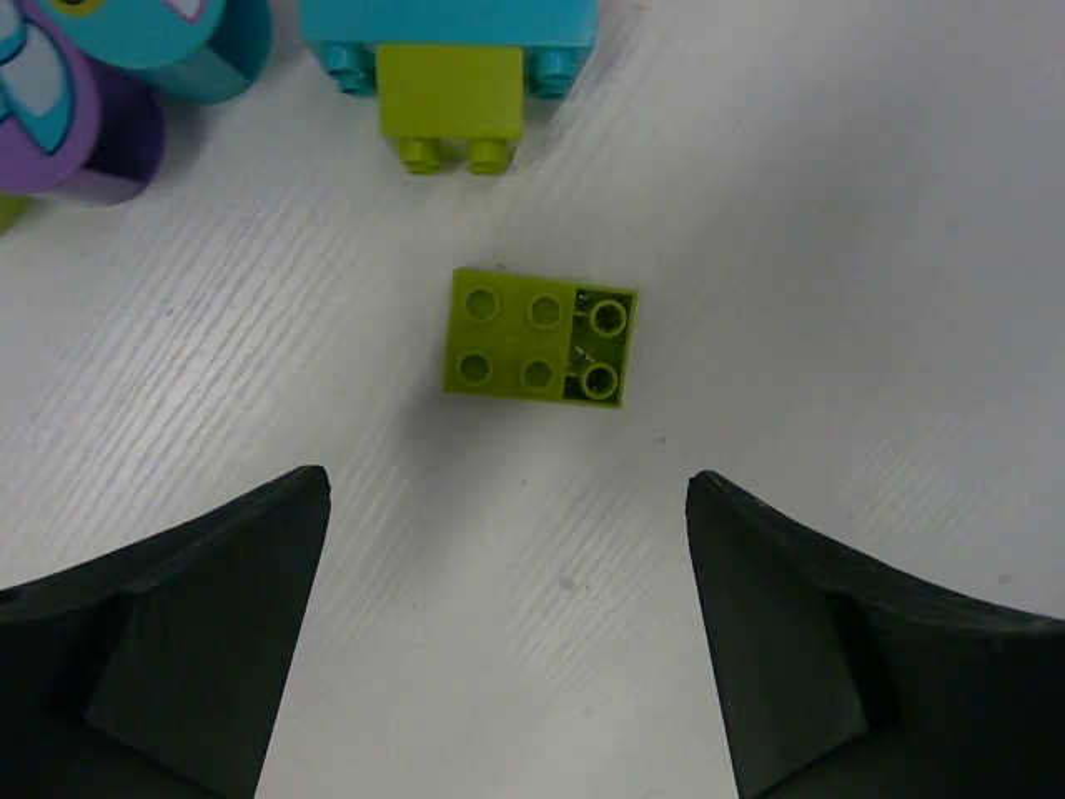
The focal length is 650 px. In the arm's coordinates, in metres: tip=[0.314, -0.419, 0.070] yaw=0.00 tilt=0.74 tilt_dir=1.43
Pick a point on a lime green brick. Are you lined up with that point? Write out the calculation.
Lime green brick: at (536, 338)
Going straight down, the gripper lands at: (489, 447)
Offset right in the image: about 0.010 m
Offset up in the image: about 0.032 m
Image right, in the arm's axes = (cos(yaw), sin(yaw)) = (cos(0.00), sin(0.00)) = (1.000, 0.000)
Image up, in the arm's axes = (-sin(yaw), cos(yaw)) = (0.000, 1.000)
Move = offset right * image right + offset up * image up = 0.010 * (1.000, 0.000) + 0.032 * (0.000, 1.000) = (0.010, 0.032) m
Goal = tip + move = (0.314, -0.419) + (0.010, 0.032) = (0.324, -0.387) m
Length of the move = sqrt(0.010^2 + 0.032^2) = 0.034 m
Lined up (within 0.02 m)? 0.034 >= 0.02, so no
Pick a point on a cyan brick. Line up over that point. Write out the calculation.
Cyan brick: at (451, 25)
Going straight down, the gripper lands at: (489, 447)
Offset right in the image: about -0.010 m
Offset up in the image: about 0.098 m
Image right, in the arm's axes = (cos(yaw), sin(yaw)) = (cos(0.00), sin(0.00)) = (1.000, 0.000)
Image up, in the arm's axes = (-sin(yaw), cos(yaw)) = (0.000, 1.000)
Move = offset right * image right + offset up * image up = -0.010 * (1.000, 0.000) + 0.098 * (0.000, 1.000) = (-0.010, 0.098) m
Goal = tip + move = (0.314, -0.419) + (-0.010, 0.098) = (0.304, -0.321) m
Length of the move = sqrt((-0.010)^2 + 0.098^2) = 0.099 m
Lined up to begin with (within 0.02 m)? 0.099 >= 0.02, so no
